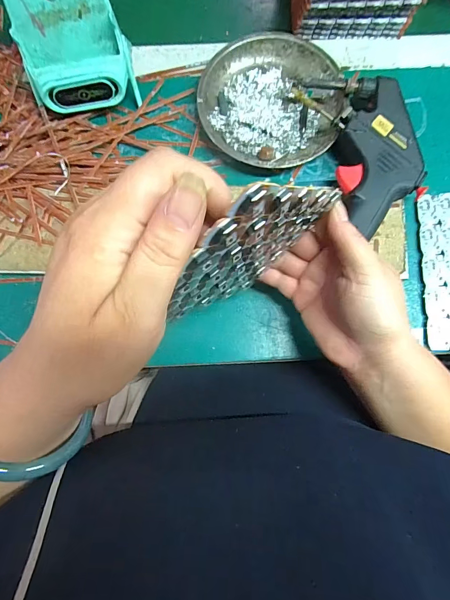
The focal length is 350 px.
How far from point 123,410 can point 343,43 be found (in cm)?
43.5

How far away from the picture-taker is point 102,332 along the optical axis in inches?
5.17

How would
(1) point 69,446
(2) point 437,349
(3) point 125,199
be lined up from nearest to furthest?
(3) point 125,199
(1) point 69,446
(2) point 437,349

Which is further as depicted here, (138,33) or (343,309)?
(138,33)

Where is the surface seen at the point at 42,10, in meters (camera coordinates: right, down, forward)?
(-0.156, -0.247, 0.302)

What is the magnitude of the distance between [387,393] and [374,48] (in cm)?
36.2

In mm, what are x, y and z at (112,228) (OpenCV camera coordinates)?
(-42, -27, 133)

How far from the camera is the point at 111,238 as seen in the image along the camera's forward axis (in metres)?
0.13

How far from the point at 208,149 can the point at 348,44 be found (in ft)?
0.64

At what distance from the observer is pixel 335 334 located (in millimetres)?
259

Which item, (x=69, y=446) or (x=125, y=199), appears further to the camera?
(x=69, y=446)

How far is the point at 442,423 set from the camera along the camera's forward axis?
245 millimetres

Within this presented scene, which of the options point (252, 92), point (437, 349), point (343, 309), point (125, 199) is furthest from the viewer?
point (252, 92)

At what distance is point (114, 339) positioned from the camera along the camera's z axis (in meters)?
0.13

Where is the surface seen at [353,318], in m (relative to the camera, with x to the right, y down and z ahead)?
(0.086, 0.013, 0.238)

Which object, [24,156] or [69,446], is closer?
[69,446]

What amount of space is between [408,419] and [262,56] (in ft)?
1.22

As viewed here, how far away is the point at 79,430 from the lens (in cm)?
20.8

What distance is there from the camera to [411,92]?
37.4 centimetres

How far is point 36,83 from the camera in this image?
322mm

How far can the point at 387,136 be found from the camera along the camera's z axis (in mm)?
322

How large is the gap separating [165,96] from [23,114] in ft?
0.47

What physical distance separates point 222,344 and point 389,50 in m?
0.36
